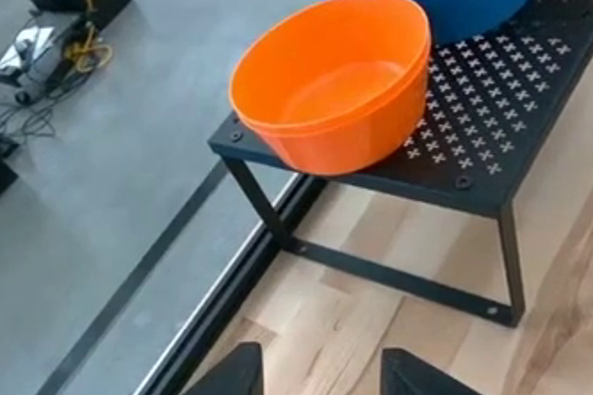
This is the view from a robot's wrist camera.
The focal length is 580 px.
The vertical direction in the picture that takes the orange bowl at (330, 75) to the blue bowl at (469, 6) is up.
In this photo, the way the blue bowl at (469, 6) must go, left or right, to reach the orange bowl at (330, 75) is left.
